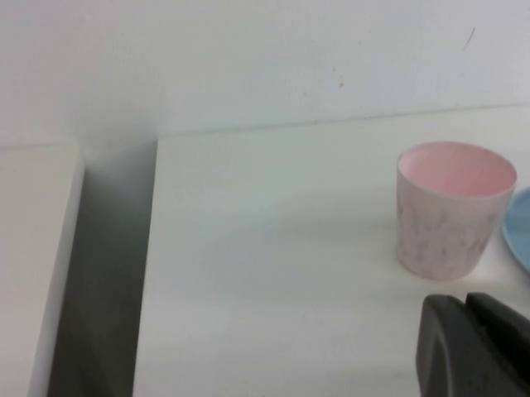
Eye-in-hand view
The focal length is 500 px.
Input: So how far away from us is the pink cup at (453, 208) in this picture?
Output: 31.6 cm
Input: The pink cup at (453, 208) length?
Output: 9.9 cm
